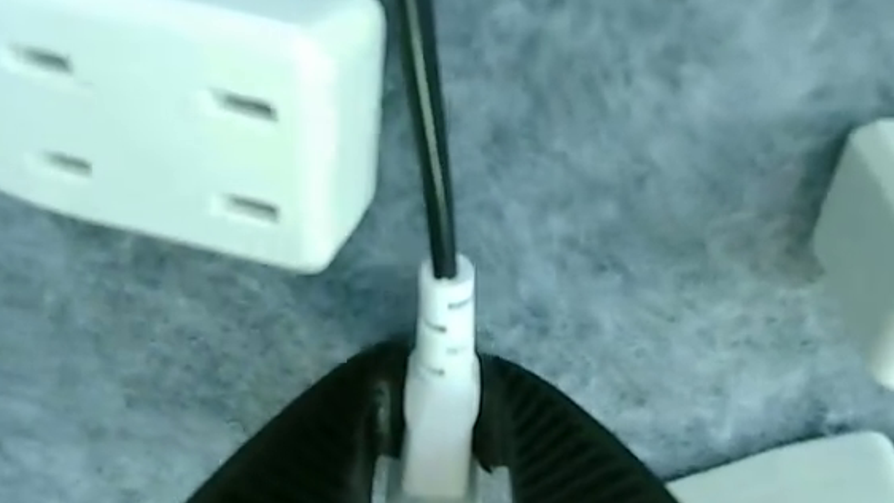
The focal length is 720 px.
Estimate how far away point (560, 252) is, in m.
0.110
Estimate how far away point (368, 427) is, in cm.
10.4
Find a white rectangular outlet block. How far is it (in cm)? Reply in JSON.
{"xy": [161, 91], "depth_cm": 7.7}
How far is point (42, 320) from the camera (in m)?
0.124
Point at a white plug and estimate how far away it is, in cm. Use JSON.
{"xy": [433, 499], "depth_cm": 11.4}
